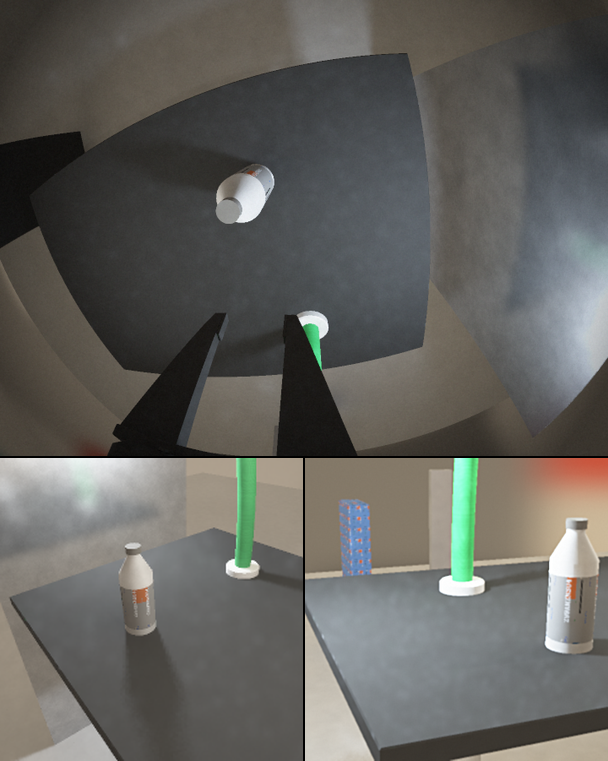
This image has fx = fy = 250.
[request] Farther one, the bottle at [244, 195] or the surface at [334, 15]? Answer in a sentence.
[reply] It's the surface at [334, 15].
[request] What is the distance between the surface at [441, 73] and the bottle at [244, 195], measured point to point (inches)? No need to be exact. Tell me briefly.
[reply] Just about 24 inches.
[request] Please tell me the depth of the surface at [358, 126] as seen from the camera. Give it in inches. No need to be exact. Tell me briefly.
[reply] About 17 inches.
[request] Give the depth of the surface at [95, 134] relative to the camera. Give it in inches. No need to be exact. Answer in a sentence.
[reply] The camera is 46 inches from the surface at [95, 134].
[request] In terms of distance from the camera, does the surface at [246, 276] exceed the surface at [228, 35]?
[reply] No.
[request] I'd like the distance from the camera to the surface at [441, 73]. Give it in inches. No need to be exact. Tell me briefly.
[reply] Approximately 20 inches.
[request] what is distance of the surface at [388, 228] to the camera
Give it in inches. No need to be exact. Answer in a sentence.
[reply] I'd estimate 19 inches.
